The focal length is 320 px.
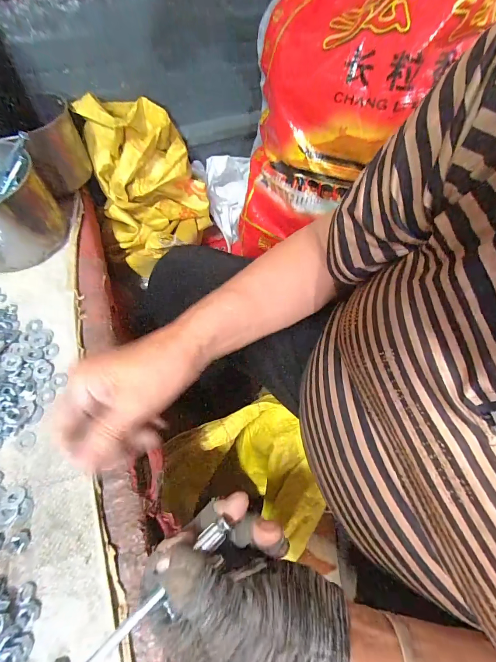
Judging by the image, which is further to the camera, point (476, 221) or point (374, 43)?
point (374, 43)

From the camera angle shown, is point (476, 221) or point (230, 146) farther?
point (230, 146)

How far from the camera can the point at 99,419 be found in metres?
0.23

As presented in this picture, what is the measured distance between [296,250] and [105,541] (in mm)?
321

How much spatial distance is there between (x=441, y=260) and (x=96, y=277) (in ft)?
1.26

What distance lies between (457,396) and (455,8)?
1.240ft

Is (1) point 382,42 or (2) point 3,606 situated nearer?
(2) point 3,606

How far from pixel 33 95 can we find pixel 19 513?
53.0 centimetres

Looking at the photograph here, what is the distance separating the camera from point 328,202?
461 mm

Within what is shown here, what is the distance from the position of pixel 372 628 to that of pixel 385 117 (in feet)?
1.57

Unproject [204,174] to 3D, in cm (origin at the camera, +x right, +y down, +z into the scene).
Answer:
(-8.6, -31.4, 63.5)

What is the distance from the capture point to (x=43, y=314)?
0.38 metres

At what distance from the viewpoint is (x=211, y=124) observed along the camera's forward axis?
23.50 inches

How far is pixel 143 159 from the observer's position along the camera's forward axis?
488 millimetres

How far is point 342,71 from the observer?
1.242 feet

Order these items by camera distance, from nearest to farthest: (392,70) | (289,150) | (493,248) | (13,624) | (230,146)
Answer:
(493,248) → (13,624) → (392,70) → (289,150) → (230,146)

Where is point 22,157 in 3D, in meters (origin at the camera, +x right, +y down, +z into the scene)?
(-0.269, -0.207, 0.378)

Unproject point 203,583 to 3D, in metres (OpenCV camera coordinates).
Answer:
(-0.026, 0.145, 0.182)

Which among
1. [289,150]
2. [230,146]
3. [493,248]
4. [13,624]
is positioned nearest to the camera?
[493,248]

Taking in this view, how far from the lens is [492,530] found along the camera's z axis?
171mm

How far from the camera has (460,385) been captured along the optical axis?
0.18m

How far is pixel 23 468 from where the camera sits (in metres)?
0.29

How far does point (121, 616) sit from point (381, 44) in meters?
0.59
